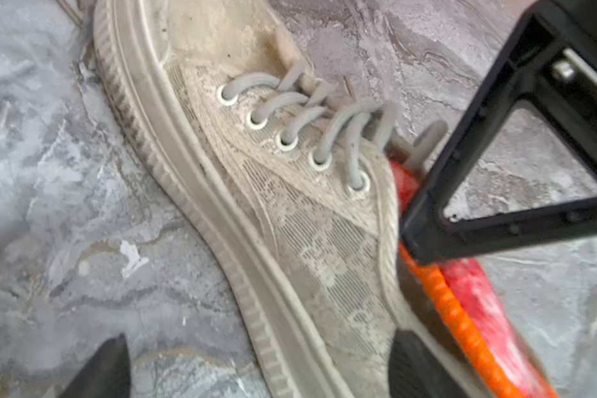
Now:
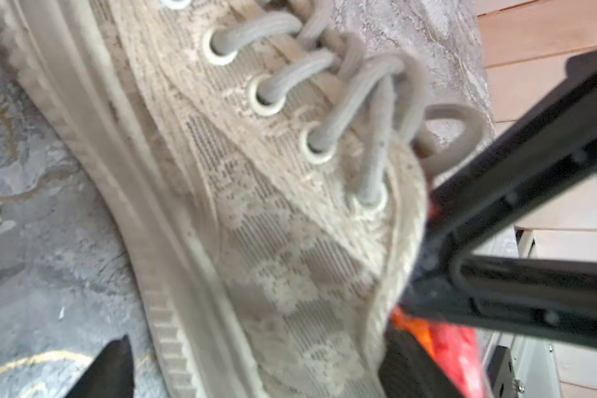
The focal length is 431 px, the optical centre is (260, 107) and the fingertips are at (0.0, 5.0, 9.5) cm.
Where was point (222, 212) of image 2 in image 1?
[272, 217]
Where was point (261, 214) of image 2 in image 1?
[295, 212]
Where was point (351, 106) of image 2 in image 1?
[333, 130]
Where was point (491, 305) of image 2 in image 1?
[470, 233]
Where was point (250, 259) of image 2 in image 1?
[296, 247]
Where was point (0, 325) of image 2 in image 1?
[146, 325]
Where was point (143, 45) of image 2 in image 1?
[213, 127]
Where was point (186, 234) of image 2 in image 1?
[255, 242]
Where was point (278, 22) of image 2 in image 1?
[287, 97]
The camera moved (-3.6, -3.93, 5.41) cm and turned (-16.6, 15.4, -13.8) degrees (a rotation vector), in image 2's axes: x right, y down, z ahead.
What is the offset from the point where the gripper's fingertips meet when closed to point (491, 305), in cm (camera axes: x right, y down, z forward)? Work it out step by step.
Match in image 1: (470, 233)
Lens distortion: small
Without the rotation = (470, 233) rotated by (16.6, -15.4, 13.8) degrees = (318, 128)
Shift in y = 128 - 305 = -177 px
Pixels from centre = 128 - 107 = 21 px
Depth = (focal length * move down - pixels from centre * move ahead) / shift = (431 * (-3.93) - 21 * 5.41) / (-177) = (-1693.83 - 113.61) / (-177) = -1807.44 / (-177) = 10.2 cm
Right of the camera: about 5.5 cm
Down from the camera: about 4.4 cm
From the fingertips = (right, down, depth) - fingertips = (5.5, 4.4, 10.2) - (0.0, 5.0, 9.5) = (5.5, -0.6, 0.7) cm
Is that point where the fingertips would close? no
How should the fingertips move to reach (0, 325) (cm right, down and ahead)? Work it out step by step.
Match in image 1: (146, 325)
Lens distortion: small
Without the rotation = (146, 325) rotated by (16.6, -15.4, 13.8) degrees = (-11, 155)
Shift in y = 155 - 325 = -170 px
Pixels from centre = 155 - 107 = 48 px
Depth = (focal length * move down - pixels from centre * move ahead) / shift = (431 * (-3.93) - 48 * 5.41) / (-170) = (-1693.83 - 259.68) / (-170) = -1953.51 / (-170) = 11.5 cm
Right of the camera: about -6.9 cm
Down from the camera: about 5.4 cm
From the fingertips = (right, down, depth) - fingertips = (-6.9, 5.4, 11.5) - (0.0, 5.0, 9.5) = (-6.9, 0.4, 2.0) cm
Is that point where the fingertips would close? no
